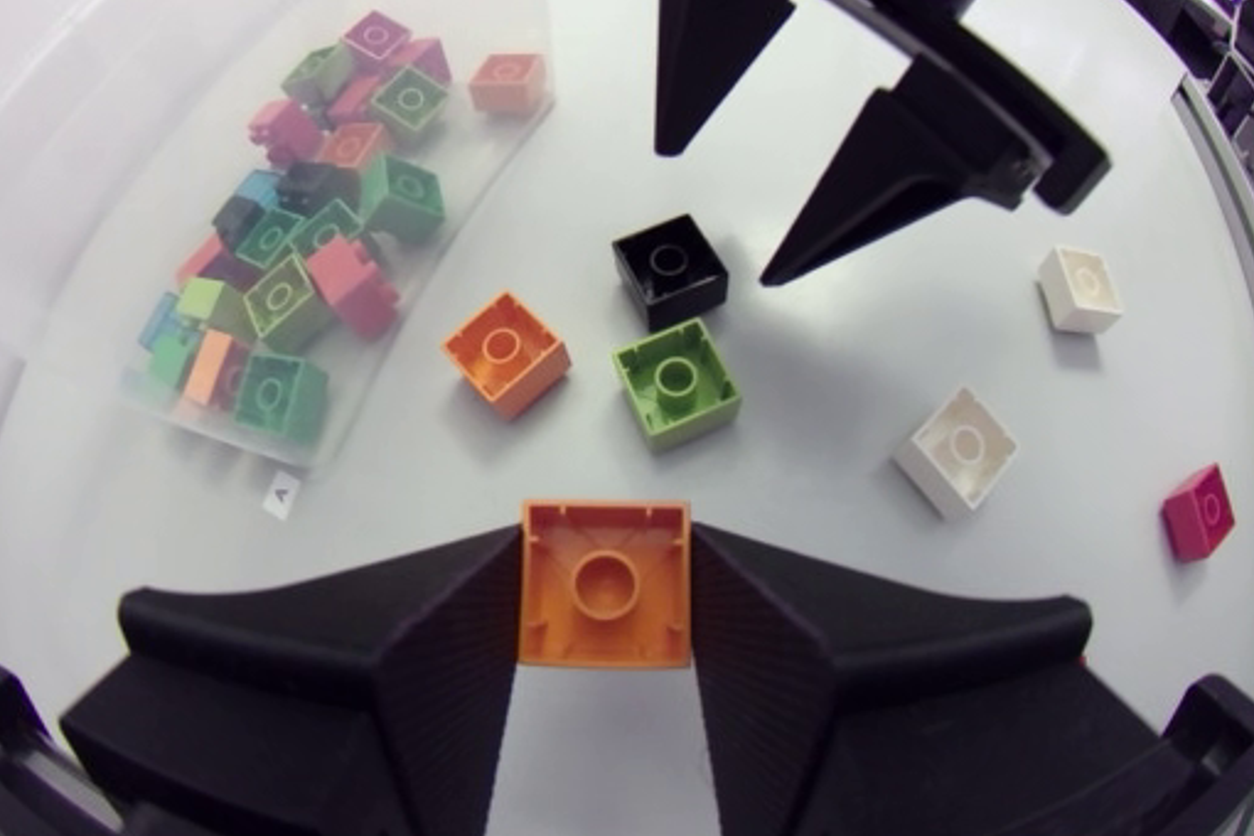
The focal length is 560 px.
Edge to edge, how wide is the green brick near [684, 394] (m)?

0.032

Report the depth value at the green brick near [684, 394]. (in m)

0.172

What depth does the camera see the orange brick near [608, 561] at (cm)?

9.9

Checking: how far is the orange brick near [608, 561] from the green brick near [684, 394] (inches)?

3.2

